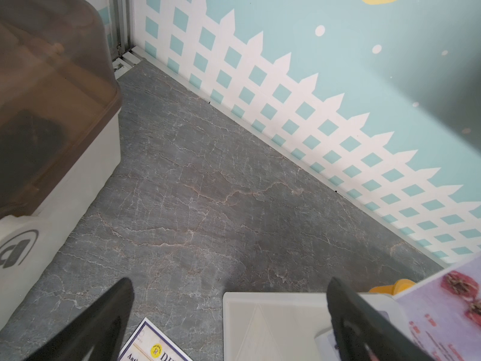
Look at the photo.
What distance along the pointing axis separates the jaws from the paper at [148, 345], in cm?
around 7.0 centimetres
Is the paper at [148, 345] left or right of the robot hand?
left
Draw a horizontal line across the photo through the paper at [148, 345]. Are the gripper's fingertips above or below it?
above
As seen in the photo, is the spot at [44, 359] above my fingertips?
no
